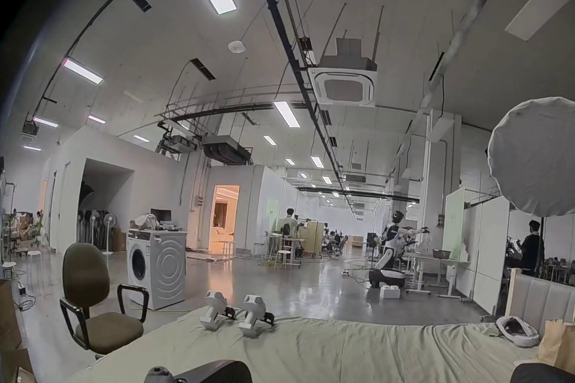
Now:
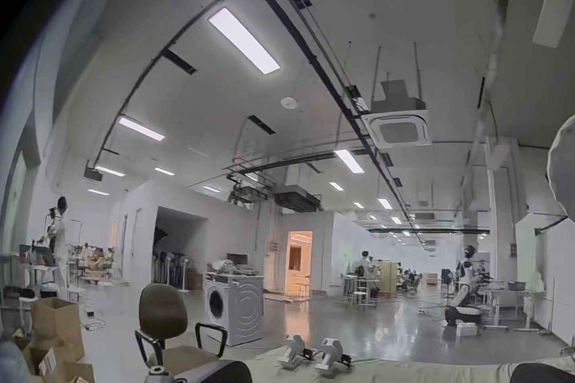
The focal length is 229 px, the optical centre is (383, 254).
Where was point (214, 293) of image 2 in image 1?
[136, 251]
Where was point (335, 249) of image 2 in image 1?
[261, 206]
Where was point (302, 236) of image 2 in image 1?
[228, 191]
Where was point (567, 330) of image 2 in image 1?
[488, 300]
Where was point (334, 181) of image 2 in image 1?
[268, 134]
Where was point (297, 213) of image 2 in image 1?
[225, 166]
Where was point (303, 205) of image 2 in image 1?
[233, 158]
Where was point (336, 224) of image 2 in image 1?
[265, 179]
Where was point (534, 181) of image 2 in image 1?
[470, 158]
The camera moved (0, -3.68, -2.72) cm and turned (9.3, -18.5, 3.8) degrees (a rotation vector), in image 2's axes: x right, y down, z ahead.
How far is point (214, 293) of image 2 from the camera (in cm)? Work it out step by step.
In image 1: (136, 251)
Lens distortion: too large to triangulate
Depth ≈ 220.2 cm
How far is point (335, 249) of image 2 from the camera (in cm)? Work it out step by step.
In image 1: (261, 206)
Lens distortion: too large to triangulate
Depth ≈ 720.9 cm
